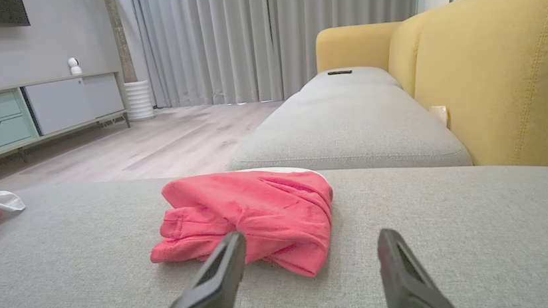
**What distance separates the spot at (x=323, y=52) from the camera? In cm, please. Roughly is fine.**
Depth: 301cm.

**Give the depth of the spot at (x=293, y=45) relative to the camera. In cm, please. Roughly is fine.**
About 392cm.

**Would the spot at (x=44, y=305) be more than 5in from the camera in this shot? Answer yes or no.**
Yes

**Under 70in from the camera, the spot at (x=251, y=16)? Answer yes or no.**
No

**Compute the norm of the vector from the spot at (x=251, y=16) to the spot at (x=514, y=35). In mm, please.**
Around 3616mm.

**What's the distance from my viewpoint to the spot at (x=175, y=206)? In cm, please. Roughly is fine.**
Close to 33cm.

